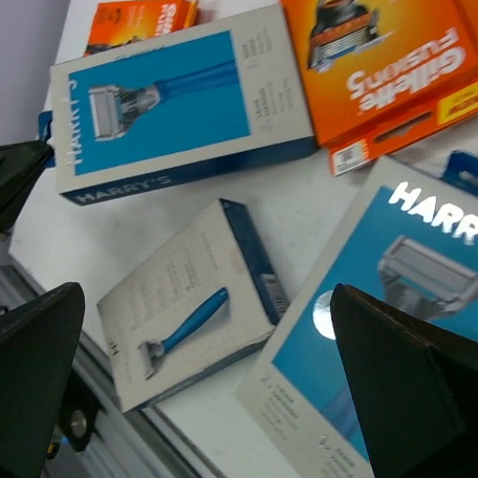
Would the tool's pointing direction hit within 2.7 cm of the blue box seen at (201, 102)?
No.
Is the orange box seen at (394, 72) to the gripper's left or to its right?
right
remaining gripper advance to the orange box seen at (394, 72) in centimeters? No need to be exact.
15
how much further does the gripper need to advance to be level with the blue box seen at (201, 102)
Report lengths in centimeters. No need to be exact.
19
